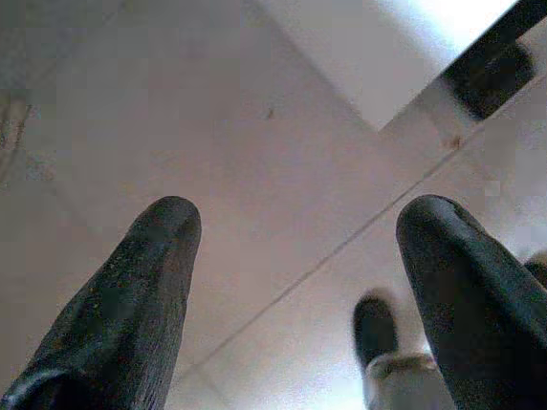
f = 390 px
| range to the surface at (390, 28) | 36.9 centimeters |
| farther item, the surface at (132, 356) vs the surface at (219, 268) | The surface at (219, 268) |
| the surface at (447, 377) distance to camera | 8.2 centimeters |
